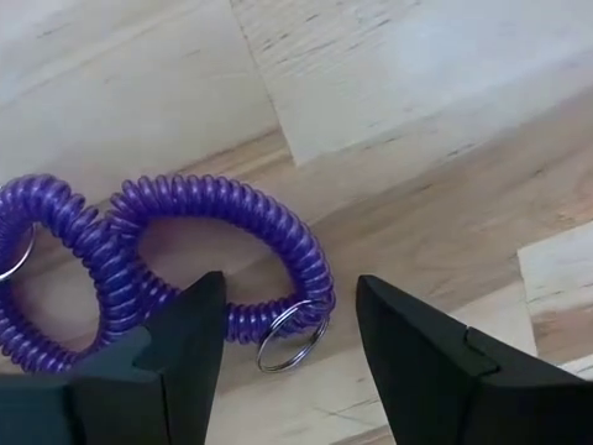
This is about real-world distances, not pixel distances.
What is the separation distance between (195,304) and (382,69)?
0.07 m

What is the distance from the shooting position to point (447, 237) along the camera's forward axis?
11.3 cm

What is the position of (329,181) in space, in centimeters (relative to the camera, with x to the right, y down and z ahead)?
(0.8, -1.0, 10.2)

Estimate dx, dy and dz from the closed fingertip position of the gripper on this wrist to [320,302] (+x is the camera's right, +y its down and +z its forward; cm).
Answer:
(0.5, 0.0, -1.0)

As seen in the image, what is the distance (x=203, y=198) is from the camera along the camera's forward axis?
0.297 ft

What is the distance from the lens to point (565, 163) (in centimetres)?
11.0

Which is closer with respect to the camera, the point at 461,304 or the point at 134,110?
the point at 134,110

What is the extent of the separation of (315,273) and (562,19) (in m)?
0.08

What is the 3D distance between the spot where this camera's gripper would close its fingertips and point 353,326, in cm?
2.1

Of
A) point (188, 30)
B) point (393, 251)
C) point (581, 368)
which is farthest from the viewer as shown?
point (581, 368)

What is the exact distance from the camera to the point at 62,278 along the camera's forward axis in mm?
98

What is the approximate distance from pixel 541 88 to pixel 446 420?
3.20 inches

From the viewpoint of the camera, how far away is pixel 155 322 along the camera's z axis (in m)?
0.07

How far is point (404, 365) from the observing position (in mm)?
82

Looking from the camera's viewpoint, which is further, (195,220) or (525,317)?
(525,317)

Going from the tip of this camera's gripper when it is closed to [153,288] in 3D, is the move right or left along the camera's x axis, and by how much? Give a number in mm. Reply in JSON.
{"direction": "left", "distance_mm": 36}

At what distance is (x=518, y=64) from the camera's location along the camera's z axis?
99 millimetres

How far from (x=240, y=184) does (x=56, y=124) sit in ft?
0.15

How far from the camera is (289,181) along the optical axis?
0.10 m

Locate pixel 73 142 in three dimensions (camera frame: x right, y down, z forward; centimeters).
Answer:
(-5.3, -1.9, 9.1)

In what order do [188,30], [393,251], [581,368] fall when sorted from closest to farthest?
[188,30] < [393,251] < [581,368]

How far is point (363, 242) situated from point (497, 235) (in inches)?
1.47

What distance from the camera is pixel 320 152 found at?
10.0cm

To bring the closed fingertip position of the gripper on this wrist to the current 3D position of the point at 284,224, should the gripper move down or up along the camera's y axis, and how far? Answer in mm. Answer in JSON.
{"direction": "up", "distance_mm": 20}

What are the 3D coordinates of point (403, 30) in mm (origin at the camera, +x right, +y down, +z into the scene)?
(24, -44, 93)

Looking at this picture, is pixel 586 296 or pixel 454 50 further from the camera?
pixel 586 296

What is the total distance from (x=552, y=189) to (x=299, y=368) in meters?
0.09
